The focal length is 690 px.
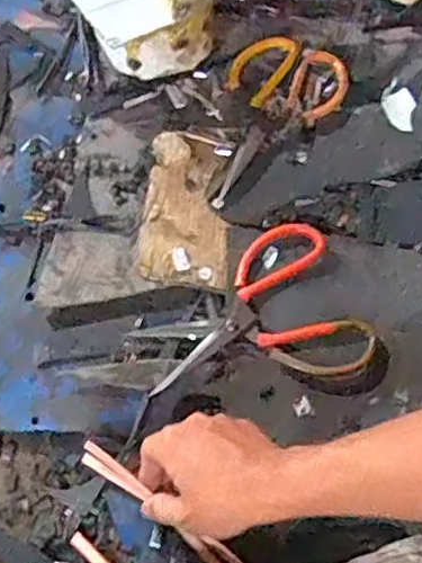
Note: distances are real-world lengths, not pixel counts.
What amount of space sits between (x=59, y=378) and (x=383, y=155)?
1.236 feet

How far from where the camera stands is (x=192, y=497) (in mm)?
463

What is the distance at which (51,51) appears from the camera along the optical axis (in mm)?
726

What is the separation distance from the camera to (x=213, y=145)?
0.69 m

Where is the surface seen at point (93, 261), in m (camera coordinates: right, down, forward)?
(-0.106, -0.018, 0.616)

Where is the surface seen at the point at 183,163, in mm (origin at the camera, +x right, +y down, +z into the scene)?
(-27, -114, 669)

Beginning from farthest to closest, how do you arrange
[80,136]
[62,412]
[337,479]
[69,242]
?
[80,136] > [69,242] > [62,412] > [337,479]

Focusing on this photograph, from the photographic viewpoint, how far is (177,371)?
0.57 meters

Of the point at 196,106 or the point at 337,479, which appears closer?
the point at 337,479

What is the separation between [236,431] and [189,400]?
3.65 inches

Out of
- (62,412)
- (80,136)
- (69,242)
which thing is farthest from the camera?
(80,136)

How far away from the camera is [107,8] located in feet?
2.06

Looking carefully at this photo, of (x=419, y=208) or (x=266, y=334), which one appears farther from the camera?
(x=419, y=208)

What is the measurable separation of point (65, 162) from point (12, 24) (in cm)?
18.0

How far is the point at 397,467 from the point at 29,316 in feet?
1.13

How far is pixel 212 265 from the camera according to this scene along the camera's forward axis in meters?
0.62

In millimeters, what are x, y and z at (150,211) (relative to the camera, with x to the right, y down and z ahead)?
(-57, -66, 644)

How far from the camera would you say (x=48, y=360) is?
22.75 inches

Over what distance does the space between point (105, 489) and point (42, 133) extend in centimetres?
35.9

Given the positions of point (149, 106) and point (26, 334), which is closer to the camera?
point (26, 334)

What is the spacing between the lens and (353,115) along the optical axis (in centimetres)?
70.9

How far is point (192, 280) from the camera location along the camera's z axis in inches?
24.12

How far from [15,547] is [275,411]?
0.23 meters
